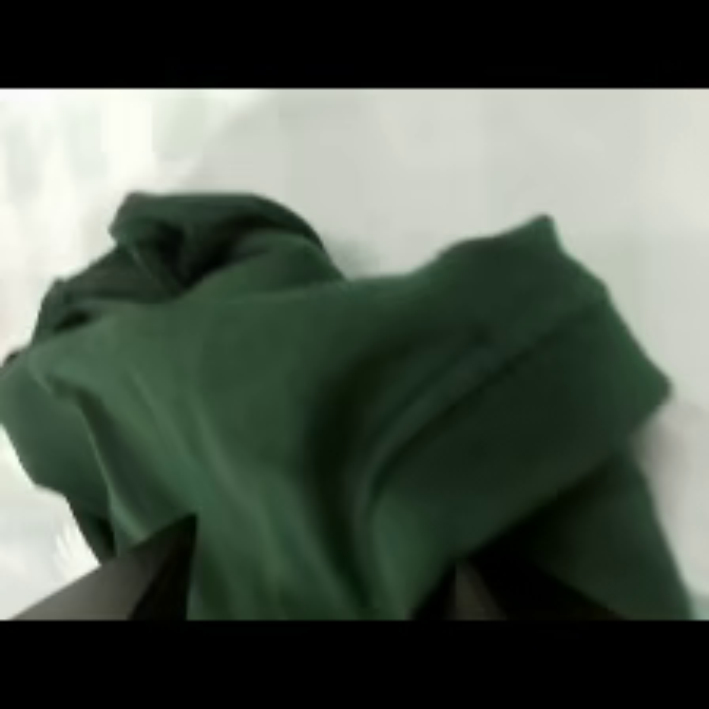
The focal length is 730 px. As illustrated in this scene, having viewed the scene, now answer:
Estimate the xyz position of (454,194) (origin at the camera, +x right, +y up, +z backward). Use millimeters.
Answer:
(36, 50, -180)

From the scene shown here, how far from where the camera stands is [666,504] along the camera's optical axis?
0.157 metres

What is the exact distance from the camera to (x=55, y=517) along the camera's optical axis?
0.467 m

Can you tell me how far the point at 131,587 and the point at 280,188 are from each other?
13.5 centimetres

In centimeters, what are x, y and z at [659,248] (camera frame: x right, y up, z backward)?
(7.1, 3.0, -14.6)

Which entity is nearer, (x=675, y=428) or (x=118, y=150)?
(x=675, y=428)

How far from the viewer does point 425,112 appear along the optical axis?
18.1cm

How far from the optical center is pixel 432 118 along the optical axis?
0.180 m

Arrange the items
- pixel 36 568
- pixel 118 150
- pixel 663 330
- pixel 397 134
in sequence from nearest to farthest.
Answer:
pixel 663 330 → pixel 397 134 → pixel 118 150 → pixel 36 568

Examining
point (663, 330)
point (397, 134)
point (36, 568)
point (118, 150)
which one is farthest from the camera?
point (36, 568)

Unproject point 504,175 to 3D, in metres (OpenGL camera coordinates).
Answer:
(0.046, 0.051, -0.168)

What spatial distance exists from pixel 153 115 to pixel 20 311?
199 mm

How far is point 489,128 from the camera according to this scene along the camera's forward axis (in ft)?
0.553

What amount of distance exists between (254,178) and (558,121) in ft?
0.355

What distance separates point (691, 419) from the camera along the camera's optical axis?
14.9 centimetres

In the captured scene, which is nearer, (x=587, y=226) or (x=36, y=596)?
(x=587, y=226)

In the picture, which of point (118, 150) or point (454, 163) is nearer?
point (454, 163)

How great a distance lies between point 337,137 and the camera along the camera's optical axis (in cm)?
20.5

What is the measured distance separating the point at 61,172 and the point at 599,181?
272mm

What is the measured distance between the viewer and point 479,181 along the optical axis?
0.174 m

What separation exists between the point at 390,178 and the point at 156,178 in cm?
12.3

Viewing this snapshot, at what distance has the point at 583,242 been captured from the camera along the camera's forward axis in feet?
0.516

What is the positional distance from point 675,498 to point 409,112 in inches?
4.40
